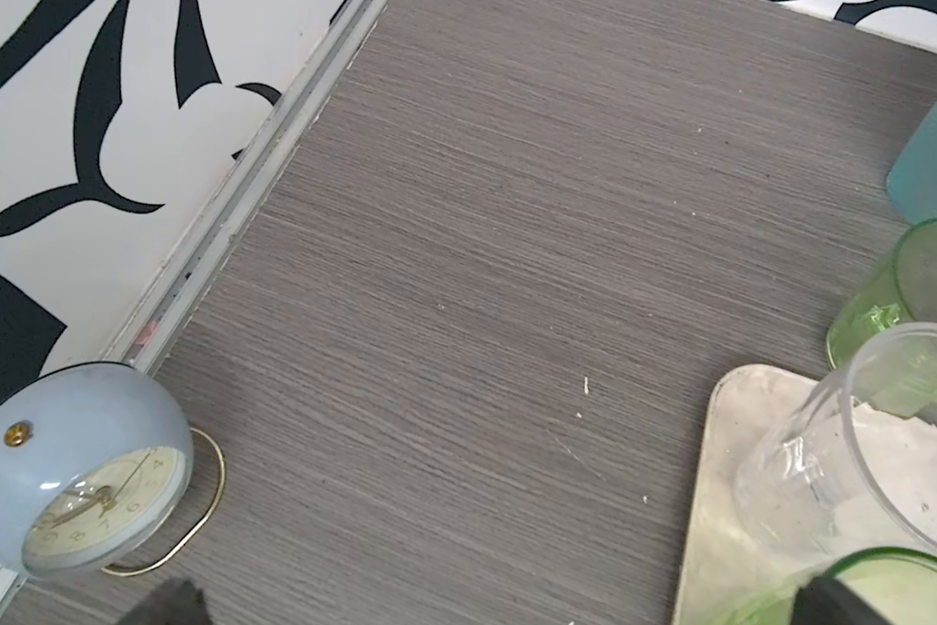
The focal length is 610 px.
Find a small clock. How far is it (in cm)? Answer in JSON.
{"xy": [79, 456], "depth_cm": 25.2}
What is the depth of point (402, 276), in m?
0.40
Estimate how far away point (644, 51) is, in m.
0.50
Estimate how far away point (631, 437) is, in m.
0.35
